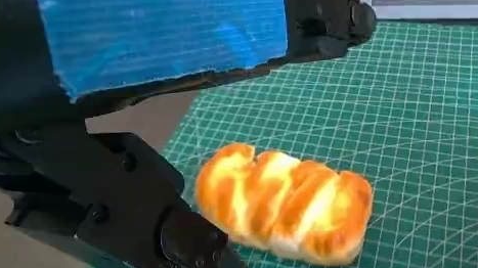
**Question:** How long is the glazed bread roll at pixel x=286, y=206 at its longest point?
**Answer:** It's about 106 mm long.

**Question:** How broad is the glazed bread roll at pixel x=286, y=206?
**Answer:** Close to 56 mm.

